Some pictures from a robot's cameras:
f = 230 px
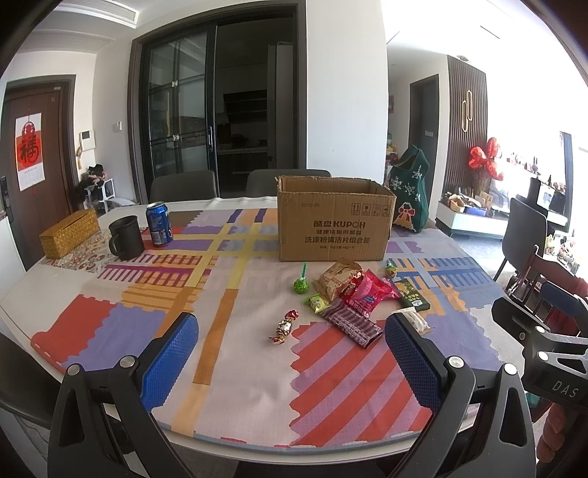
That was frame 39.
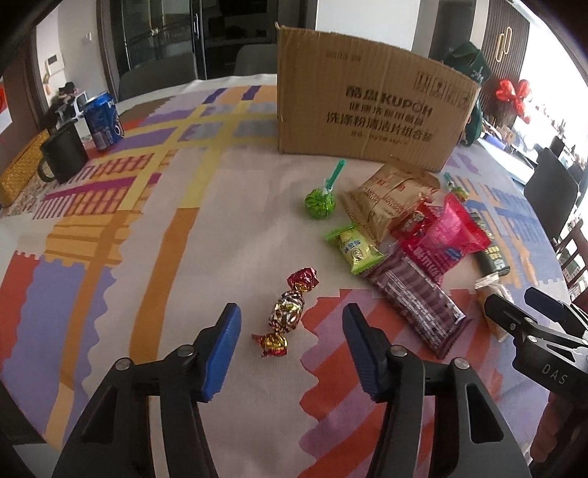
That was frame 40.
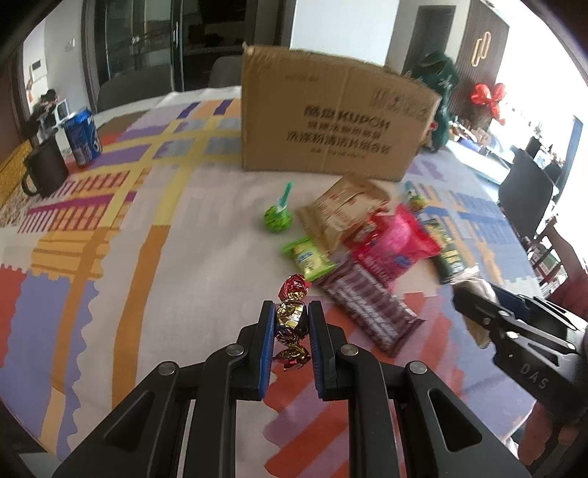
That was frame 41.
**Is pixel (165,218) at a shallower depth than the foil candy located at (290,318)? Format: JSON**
{"result": false}

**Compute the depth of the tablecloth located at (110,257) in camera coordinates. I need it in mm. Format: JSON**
{"result_mm": 173}

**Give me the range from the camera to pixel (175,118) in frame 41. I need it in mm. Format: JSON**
{"result_mm": 381}

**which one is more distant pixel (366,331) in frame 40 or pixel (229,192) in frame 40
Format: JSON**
{"result": "pixel (229,192) in frame 40"}

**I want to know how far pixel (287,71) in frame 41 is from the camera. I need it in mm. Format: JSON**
{"result_mm": 164}

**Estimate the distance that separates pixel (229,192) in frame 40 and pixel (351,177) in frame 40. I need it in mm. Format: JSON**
{"result_mm": 128}

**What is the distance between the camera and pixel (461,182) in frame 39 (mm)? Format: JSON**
{"result_mm": 2099}

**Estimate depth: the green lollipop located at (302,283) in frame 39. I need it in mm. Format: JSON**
{"result_mm": 368}

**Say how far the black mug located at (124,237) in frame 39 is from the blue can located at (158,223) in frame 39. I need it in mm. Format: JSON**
{"result_mm": 98}

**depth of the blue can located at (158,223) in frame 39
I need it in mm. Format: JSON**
{"result_mm": 499}

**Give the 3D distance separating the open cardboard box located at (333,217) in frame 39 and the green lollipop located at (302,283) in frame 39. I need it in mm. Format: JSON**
{"result_mm": 137}

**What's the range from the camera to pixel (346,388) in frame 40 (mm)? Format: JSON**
{"result_mm": 116}

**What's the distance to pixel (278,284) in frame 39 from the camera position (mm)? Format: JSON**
{"result_mm": 400}

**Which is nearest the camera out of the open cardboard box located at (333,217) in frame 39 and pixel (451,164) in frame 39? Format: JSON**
{"result": "open cardboard box located at (333,217) in frame 39"}

